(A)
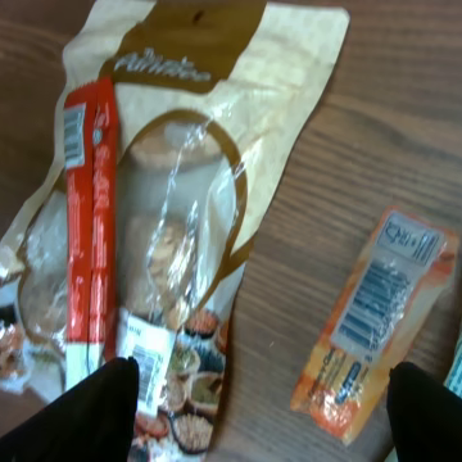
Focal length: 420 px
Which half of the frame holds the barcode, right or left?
Left.
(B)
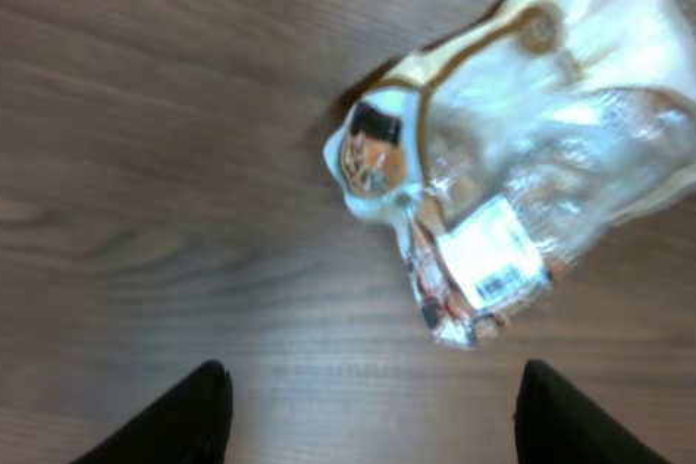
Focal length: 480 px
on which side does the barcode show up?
Right.
